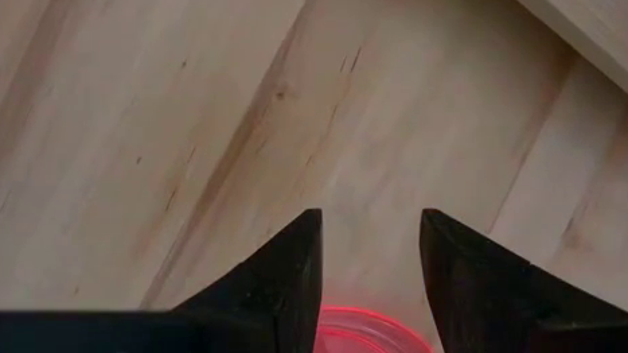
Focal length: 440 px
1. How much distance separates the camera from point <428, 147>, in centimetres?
19.9
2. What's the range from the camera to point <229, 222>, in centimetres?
17.9
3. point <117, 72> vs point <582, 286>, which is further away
point <582, 286>
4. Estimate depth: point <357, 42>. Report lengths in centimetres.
18.2
